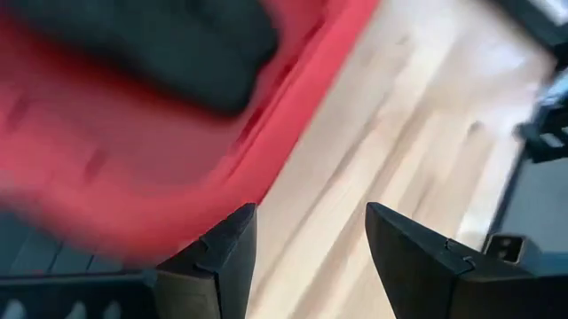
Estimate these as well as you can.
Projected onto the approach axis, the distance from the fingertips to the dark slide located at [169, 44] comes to 20.3 cm.
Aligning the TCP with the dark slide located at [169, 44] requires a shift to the left.
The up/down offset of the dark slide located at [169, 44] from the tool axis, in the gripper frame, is 6.8 cm up.
